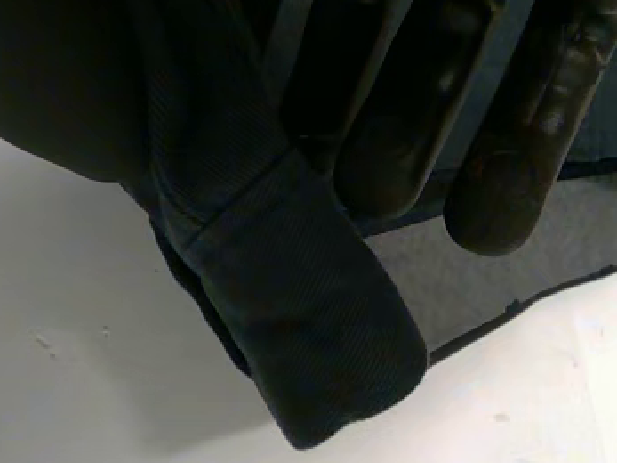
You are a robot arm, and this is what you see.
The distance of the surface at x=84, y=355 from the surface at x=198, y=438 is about 4.0 cm.
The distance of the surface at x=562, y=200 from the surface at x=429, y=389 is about 10.5 cm.
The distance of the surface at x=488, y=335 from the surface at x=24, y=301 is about 16.2 cm.
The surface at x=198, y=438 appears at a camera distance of 19.4 cm.
